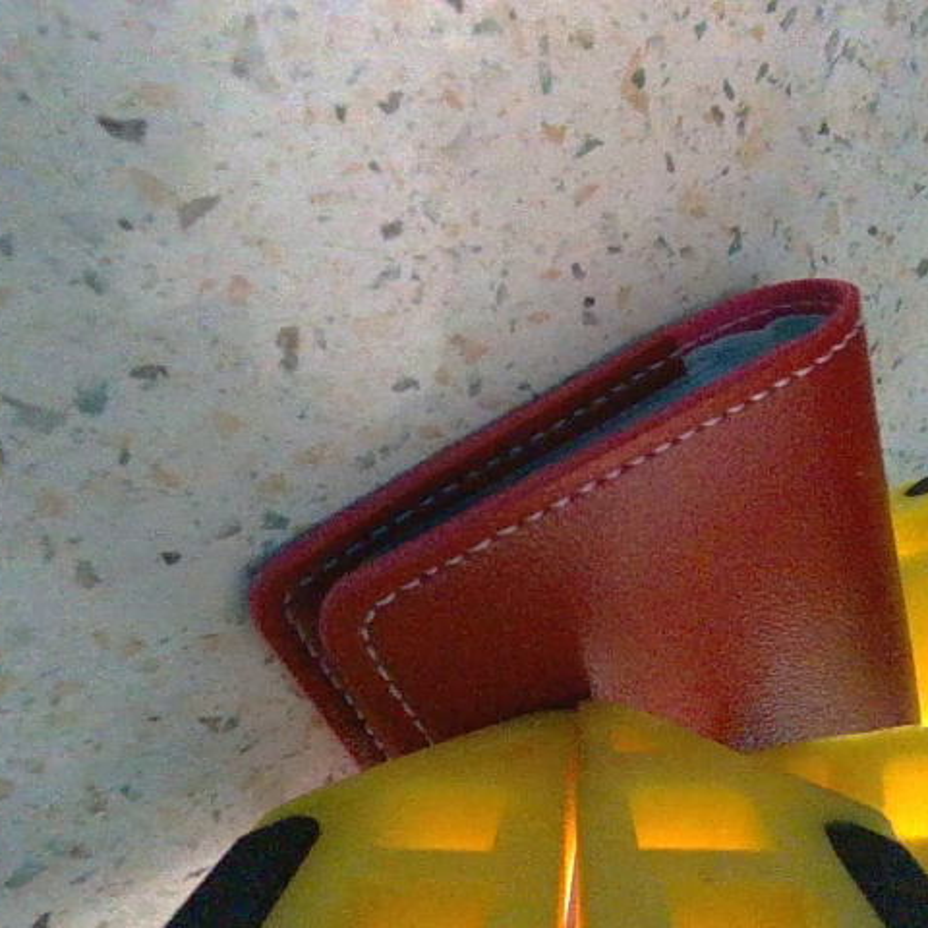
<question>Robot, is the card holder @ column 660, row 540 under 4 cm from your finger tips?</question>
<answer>Yep</answer>
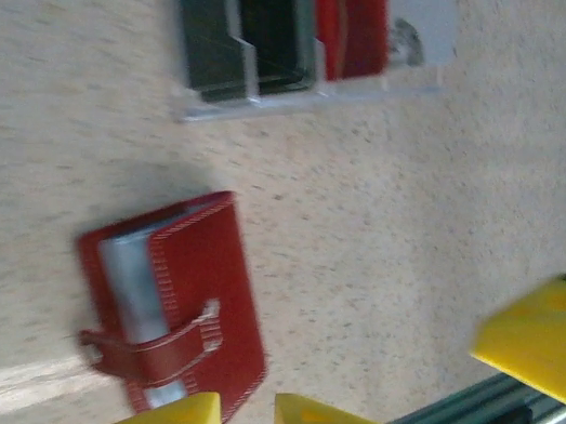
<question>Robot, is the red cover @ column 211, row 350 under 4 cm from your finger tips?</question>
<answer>Nope</answer>
